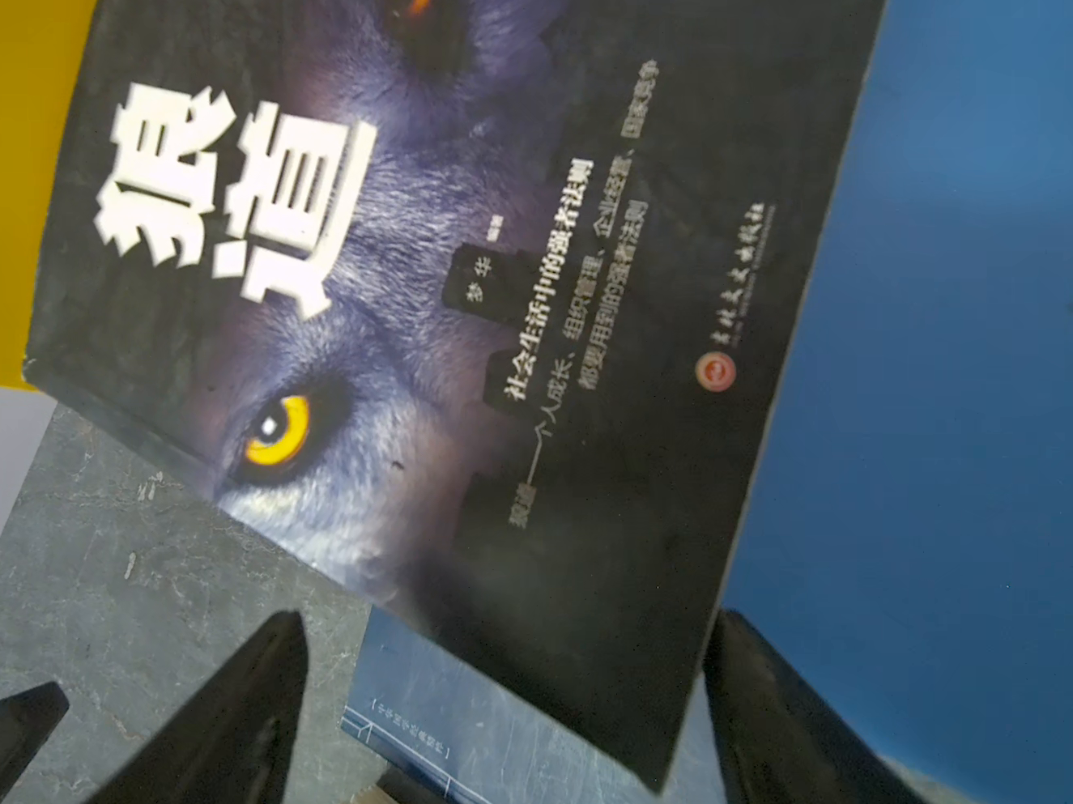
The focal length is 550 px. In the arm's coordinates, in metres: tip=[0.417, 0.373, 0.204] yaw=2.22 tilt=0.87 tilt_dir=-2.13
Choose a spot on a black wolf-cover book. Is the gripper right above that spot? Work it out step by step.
Black wolf-cover book: pixel (431, 240)
Spot straight below the gripper: (502, 645)
Gap right in the picture ≈ -0.010 m
Gap up in the picture ≈ 0.071 m
Picture right, in the arm's axes = (cos(yaw), sin(yaw)) = (cos(2.22), sin(2.22)) = (-0.605, 0.797)
Picture up, in the arm's axes = (-sin(yaw), cos(yaw)) = (-0.797, -0.605)
Move = gap right · picture right + gap up · picture up = -0.010 · (-0.605, 0.797) + 0.071 · (-0.797, -0.605) = (-0.051, -0.051) m
Target = tip + move = (0.417, 0.373) + (-0.051, -0.051) = (0.366, 0.322) m
Length of the move = √((-0.051)² + (-0.051)²) = 0.072 m
Lined up (within 0.02 m)? 0.072 ≥ 0.02, so no
